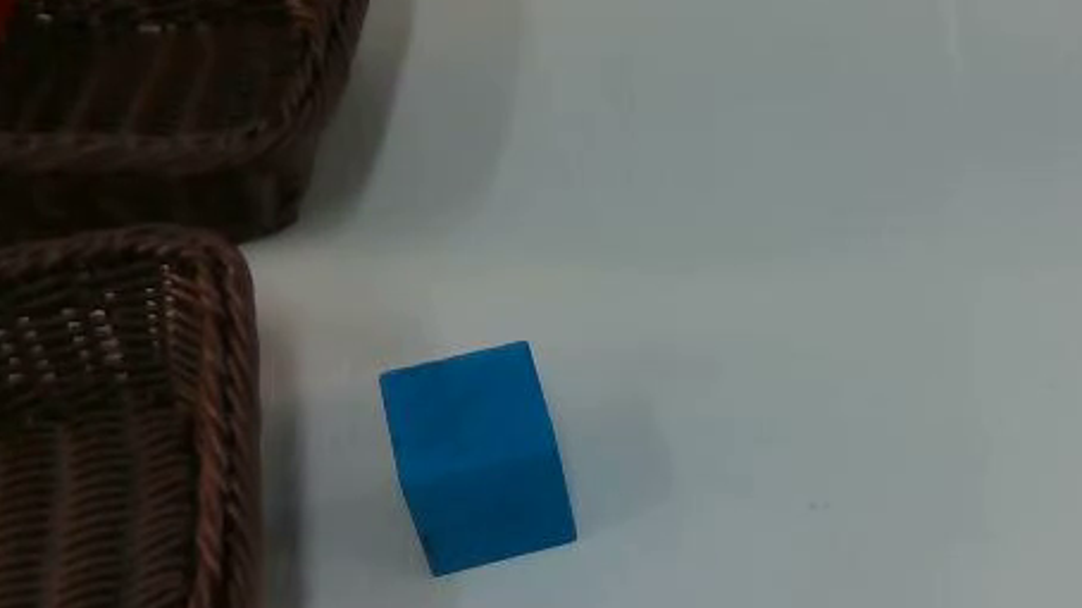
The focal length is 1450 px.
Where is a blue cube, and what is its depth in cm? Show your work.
Location: (470, 423)
Endpoints: (451, 357), (501, 558)
Span in pixels = √((501 − 451)² + (558 − 357)²) = 207 px
Real span ≈ 6.7 cm
Distance from the camera = focal length × real span / span in pixels = 1450 × 6.7 / 207 = 46.9 cm
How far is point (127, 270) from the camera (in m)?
0.48
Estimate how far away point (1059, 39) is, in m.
0.65
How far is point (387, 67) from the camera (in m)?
0.66
